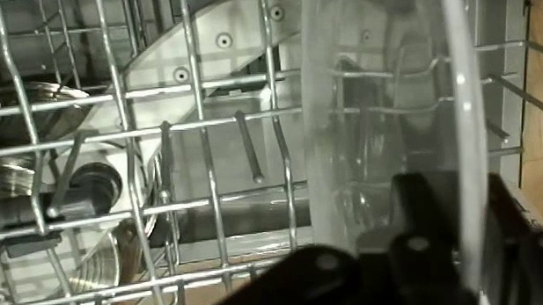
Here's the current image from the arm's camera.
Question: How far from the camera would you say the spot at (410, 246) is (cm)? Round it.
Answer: Approximately 12 centimeters.

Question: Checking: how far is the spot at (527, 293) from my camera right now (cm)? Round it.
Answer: Roughly 12 centimeters from the viewpoint.

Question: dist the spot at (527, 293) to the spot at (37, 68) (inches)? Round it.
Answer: Roughly 28 inches.

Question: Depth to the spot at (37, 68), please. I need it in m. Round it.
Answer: It's about 0.74 meters away.

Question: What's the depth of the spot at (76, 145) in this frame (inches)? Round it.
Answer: The camera is 14 inches from the spot at (76, 145).

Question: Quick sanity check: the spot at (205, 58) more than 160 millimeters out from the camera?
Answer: yes

